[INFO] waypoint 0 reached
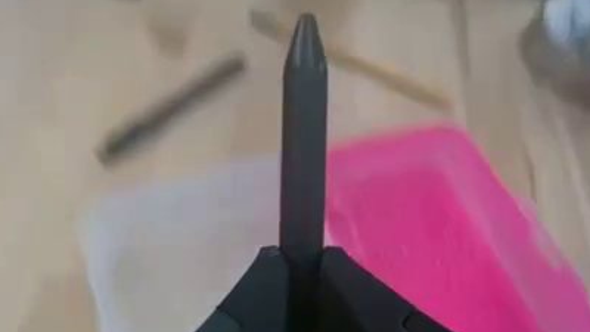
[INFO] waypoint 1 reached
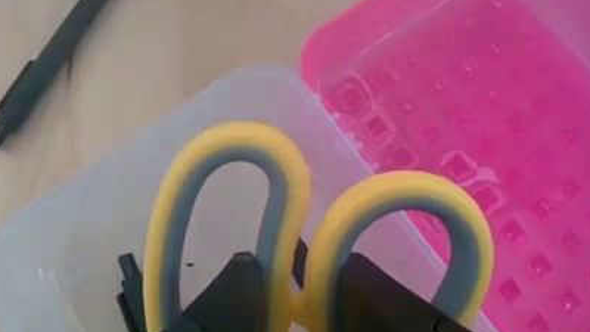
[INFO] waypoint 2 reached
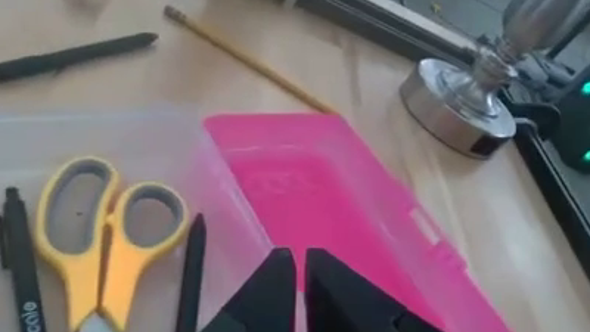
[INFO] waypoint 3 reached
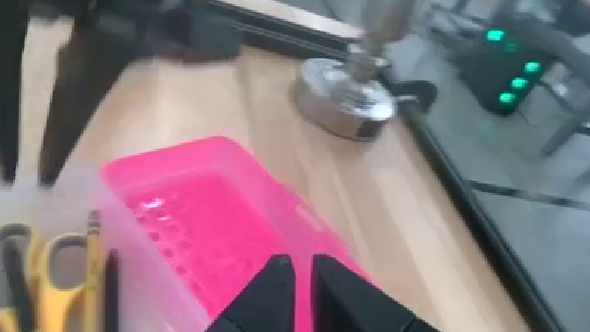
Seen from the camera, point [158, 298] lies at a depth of 293 millimetres.
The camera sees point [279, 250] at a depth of 383 millimetres.
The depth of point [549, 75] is 3561 millimetres.
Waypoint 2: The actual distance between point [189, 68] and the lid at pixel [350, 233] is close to 182 millimetres.
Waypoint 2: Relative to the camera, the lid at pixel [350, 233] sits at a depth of 329 millimetres.
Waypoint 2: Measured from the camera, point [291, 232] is 303 millimetres away.
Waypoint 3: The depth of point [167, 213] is 363 millimetres.
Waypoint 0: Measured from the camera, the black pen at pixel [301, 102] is 108 millimetres away.
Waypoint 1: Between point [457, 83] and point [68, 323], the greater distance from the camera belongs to point [457, 83].
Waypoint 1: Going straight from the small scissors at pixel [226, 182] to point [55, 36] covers 104 millimetres.
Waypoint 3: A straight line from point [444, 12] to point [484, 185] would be 2219 millimetres long.
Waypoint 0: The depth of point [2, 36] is 354 millimetres.
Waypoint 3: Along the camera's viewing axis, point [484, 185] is 2736 millimetres out.
